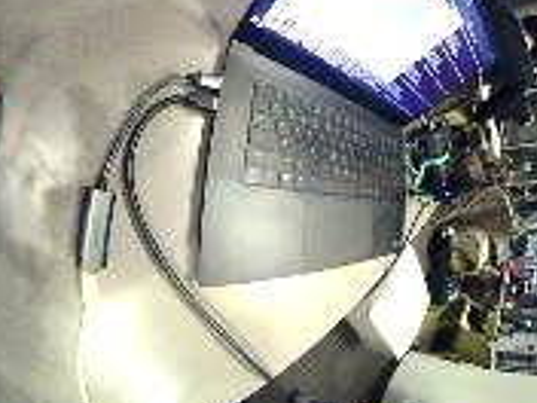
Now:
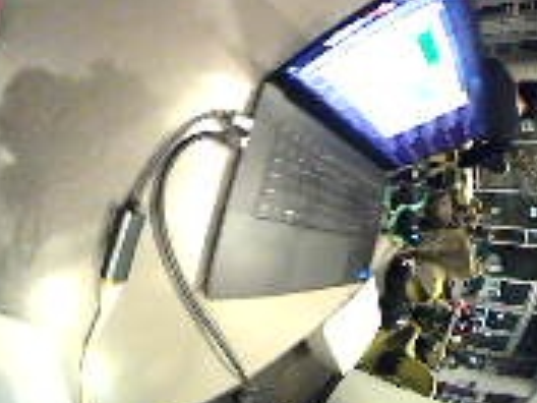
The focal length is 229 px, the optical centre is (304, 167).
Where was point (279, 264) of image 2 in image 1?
[286, 238]
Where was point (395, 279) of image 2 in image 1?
[438, 253]
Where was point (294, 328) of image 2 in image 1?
[324, 312]
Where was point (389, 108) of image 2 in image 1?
[378, 43]
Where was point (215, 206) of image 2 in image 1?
[195, 178]
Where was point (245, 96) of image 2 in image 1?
[212, 58]
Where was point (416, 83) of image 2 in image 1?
[399, 8]
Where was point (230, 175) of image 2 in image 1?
[206, 141]
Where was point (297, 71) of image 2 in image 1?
[261, 19]
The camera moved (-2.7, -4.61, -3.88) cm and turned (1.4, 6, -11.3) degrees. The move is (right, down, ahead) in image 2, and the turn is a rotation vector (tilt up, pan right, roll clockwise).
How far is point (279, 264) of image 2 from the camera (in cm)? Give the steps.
In image 1: (286, 238)
Lens distortion: small
Corrected for the turn = (286, 238) rotated by (-1.4, -6, 11.3) degrees = (247, 238)
Disparity in x = 247 − 279 = -32 px
Pixels from centre = 247 − 304 = -57 px
Depth = (focal length × move right − pixels from centre × move ahead) / disparity = (229 × (-2.7) − (-57) × (-3.88)) / (-32) = (-618.3 − 221.16) / (-32) = -839.46 / (-32) = 26.2 cm
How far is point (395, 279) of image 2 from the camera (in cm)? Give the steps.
In image 1: (438, 253)
Lens distortion: too large to triangulate
Depth by eye ≈ 214.0 cm
